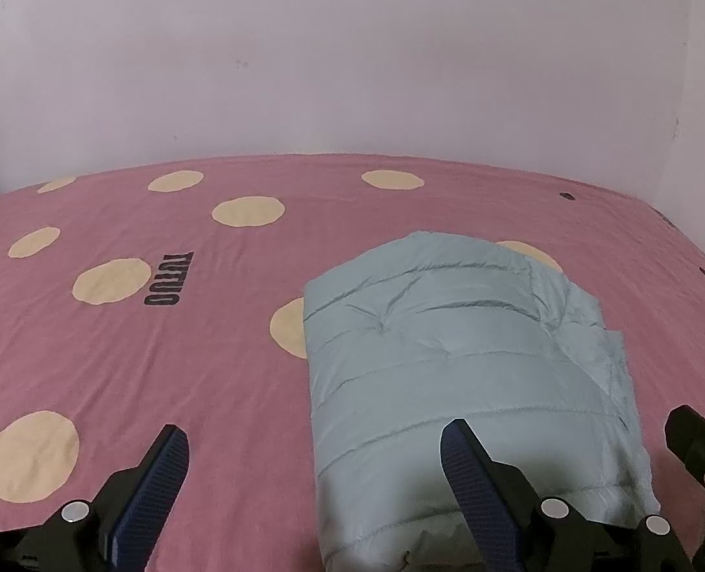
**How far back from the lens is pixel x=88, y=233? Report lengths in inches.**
Roughly 20.5 inches.

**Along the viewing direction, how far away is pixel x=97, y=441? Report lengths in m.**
Pixel x=97, y=441 sits about 0.245 metres away.

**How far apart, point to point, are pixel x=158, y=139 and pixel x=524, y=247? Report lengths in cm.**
That's roughly 76.0 centimetres.

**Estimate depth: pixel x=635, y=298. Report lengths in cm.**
About 45.6 centimetres.

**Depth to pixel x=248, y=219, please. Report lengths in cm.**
Around 54.8 centimetres.

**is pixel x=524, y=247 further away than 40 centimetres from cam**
Yes.

